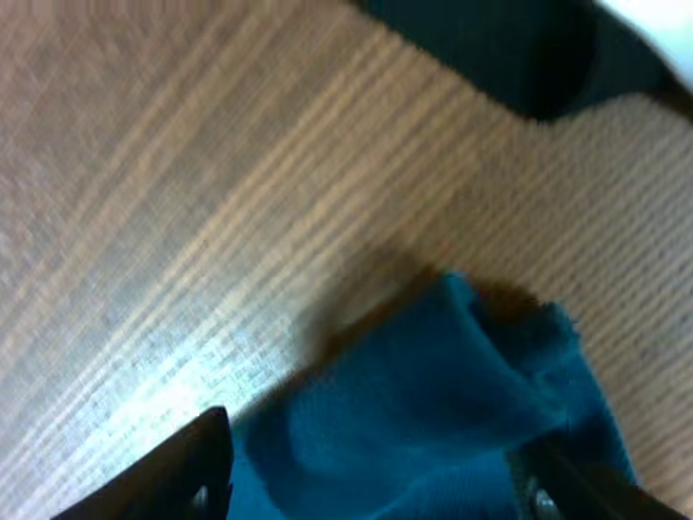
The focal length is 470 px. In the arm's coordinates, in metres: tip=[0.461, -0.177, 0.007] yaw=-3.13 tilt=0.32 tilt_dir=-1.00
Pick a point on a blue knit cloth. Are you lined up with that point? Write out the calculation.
Blue knit cloth: pixel (389, 442)
Spot straight below the gripper: (385, 410)
Offset right in the image ~ 0.001 m
Offset up in the image ~ -0.008 m
Image right, in the arm's axes = (cos(yaw), sin(yaw)) = (cos(-3.13), sin(-3.13)) = (-1.000, -0.012)
Image up, in the arm's axes = (-sin(yaw), cos(yaw)) = (0.012, -1.000)
Move = offset right * image right + offset up * image up = 0.001 * (-1.000, -0.012) + (-0.008) * (0.012, -1.000) = (-0.001, 0.008) m
New position = tip + move = (0.461, -0.177) + (-0.001, 0.008) = (0.460, -0.169) m
Distance to move = sqrt((-0.001)**2 + 0.008**2) = 0.008 m
Lined up (within 0.02 m)? 0.008 < 0.02, so yes
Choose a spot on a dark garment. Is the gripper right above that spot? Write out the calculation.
Dark garment: pixel (546, 52)
Spot straight below the gripper: (385, 410)
Offset right in the image ~ 0.030 m
Offset up in the image ~ 0.074 m
Image right, in the arm's axes = (cos(yaw), sin(yaw)) = (cos(-3.13), sin(-3.13)) = (-1.000, -0.012)
Image up, in the arm's axes = (-sin(yaw), cos(yaw)) = (0.012, -1.000)
Move = offset right * image right + offset up * image up = 0.030 * (-1.000, -0.012) + 0.074 * (0.012, -1.000) = (-0.029, -0.074) m
New position = tip + move = (0.461, -0.177) + (-0.029, -0.074) = (0.432, -0.251) m
Distance to move = sqrt((-0.029)**2 + (-0.074)**2) = 0.079 m
Lined up (within 0.02 m)? 0.079 >= 0.02, so no
